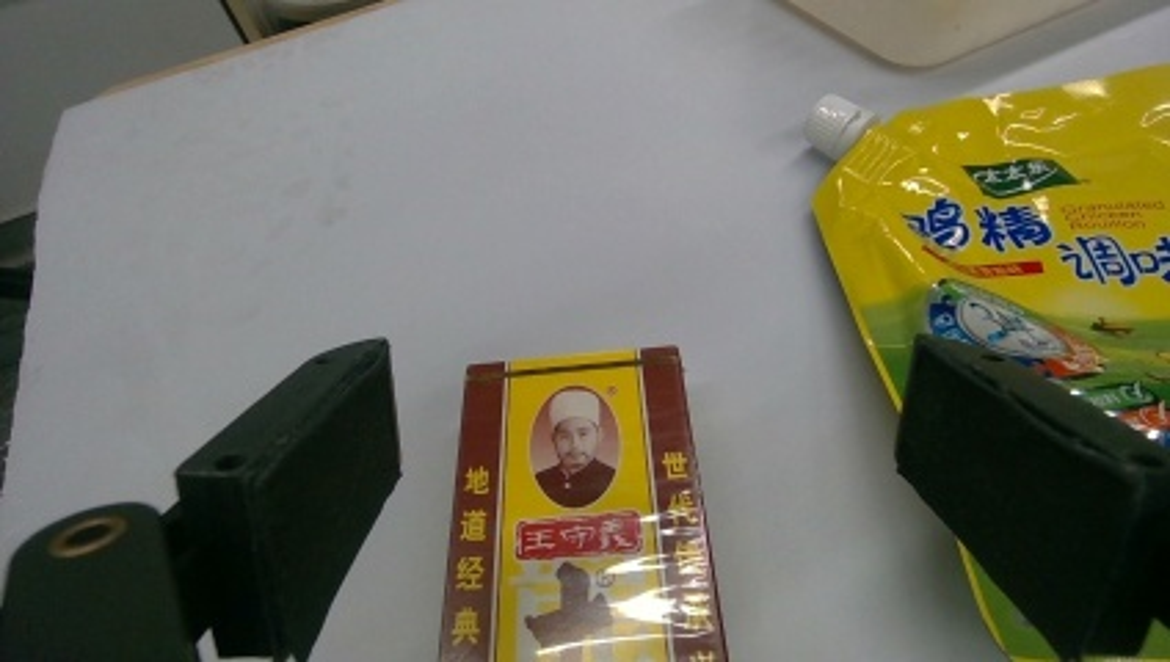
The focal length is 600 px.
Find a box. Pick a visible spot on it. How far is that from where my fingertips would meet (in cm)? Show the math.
Where the fingertips would meet: at (640, 365), depth ≈ 11.2 cm
Box: at (578, 564), depth ≈ 12.9 cm
Ahead = object depth − fingertip depth = 12.9 − 11.2 = 1.7 cm
Right of the fingertips ≈ -1.2 cm
Down from the fingertips ≈ 4.4 cm
Distance = √(ahead² + right² + down²) = √(1.7² + (-1.2)² + 4.4²) = 4.9 cm
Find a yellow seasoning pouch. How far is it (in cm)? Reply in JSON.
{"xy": [992, 199], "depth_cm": 20.4}
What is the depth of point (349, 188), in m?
0.26
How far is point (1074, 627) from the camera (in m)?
0.07
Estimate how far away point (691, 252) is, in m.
0.21
